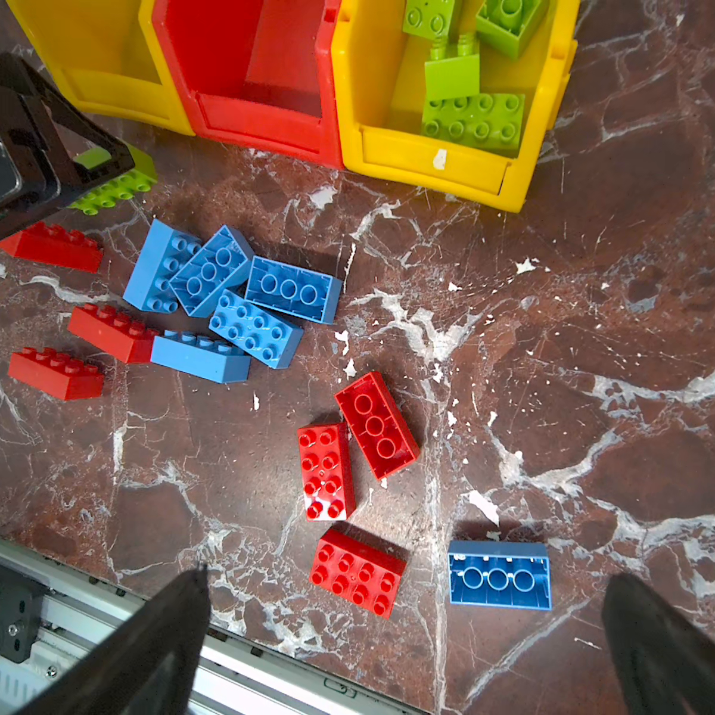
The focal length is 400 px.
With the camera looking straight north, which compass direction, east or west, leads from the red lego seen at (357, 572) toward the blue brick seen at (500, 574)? east
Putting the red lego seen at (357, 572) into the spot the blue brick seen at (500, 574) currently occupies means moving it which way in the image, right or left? right
